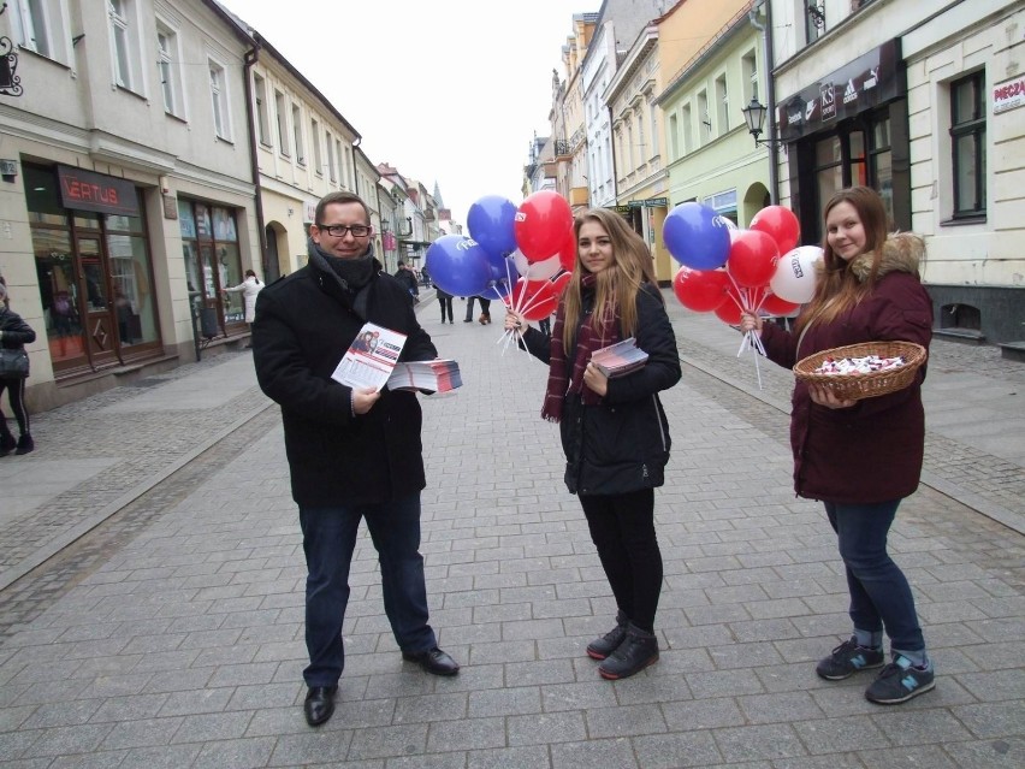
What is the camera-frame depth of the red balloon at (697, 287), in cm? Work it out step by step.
Edges: (672, 287), (728, 287)
Physical size across the line of sight ≈ 27.6 cm
Size in pixels = 728 - 672 = 56 px
Focal length ≈ 820 px
Distance from the camera = focal length × physical size / size in pixels = 820 × 27.6 / 56 = 404.1 cm
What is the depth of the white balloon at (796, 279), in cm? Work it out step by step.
Edges: (804, 245), (792, 303)
Physical size across the line of sight ≈ 27.1 cm
Size in pixels = √((804 - 792)² + (303 - 245)²) = 59 px
Distance from the camera = focal length × physical size / size in pixels = 820 × 27.1 / 59 = 376.6 cm
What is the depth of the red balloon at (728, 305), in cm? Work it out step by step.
Edges: (731, 289), (731, 326)
Physical size across the line of sight ≈ 18.4 cm
Size in pixels = 326 - 289 = 37 px
Distance from the camera = focal length × physical size / size in pixels = 820 × 18.4 / 37 = 407.8 cm
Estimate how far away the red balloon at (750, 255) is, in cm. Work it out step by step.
Edges: (753, 230), (753, 288)
Physical size across the line of sight ≈ 27.0 cm
Size in pixels = 288 - 230 = 58 px
Distance from the camera = focal length × physical size / size in pixels = 820 × 27.0 / 58 = 381.7 cm
